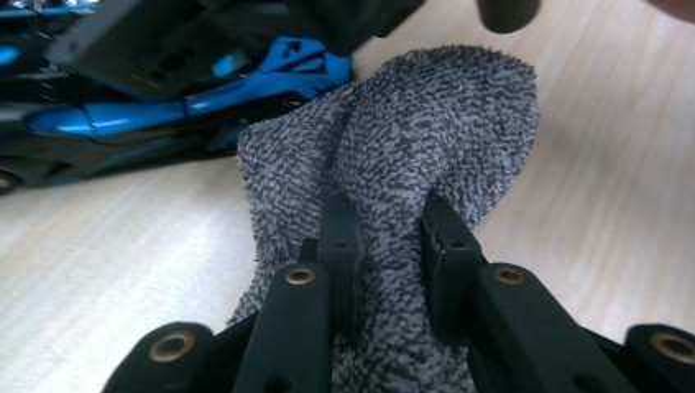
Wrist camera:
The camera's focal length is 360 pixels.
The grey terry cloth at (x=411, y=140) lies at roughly 8 cm from the camera.
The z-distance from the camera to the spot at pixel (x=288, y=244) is 9 cm.
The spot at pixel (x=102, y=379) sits 10 cm from the camera.
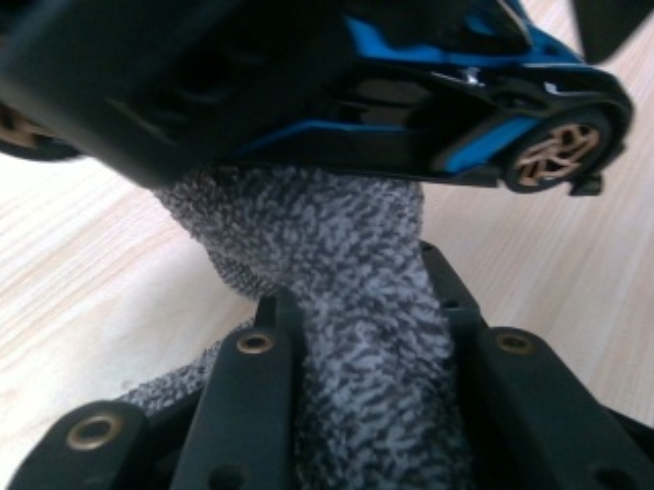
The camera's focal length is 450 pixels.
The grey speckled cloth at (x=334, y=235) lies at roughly 8 cm from the camera.
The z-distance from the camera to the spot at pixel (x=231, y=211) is 8 cm.
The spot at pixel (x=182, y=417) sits 7 cm from the camera.
